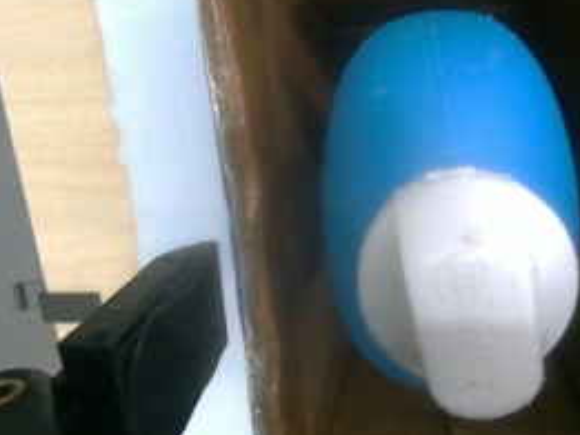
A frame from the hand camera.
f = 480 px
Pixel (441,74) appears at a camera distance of 8 centimetres.
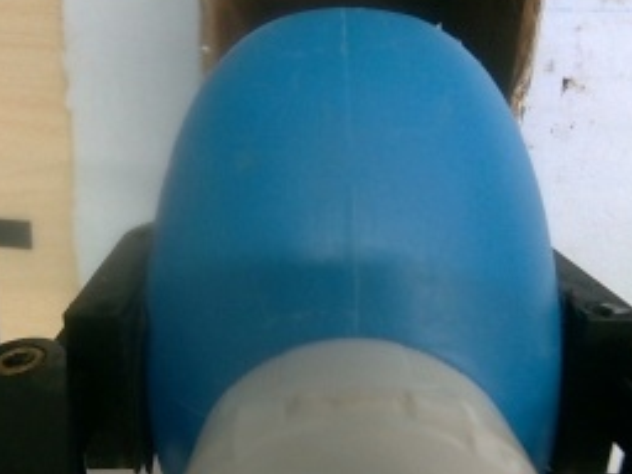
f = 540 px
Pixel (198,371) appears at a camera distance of 7 centimetres.
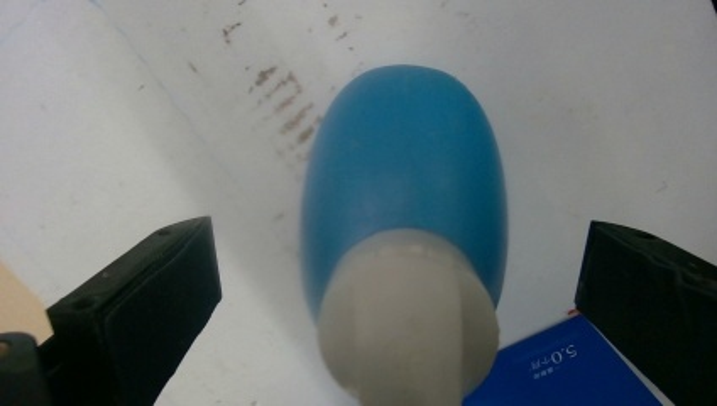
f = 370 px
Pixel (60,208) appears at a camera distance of 27 centimetres.
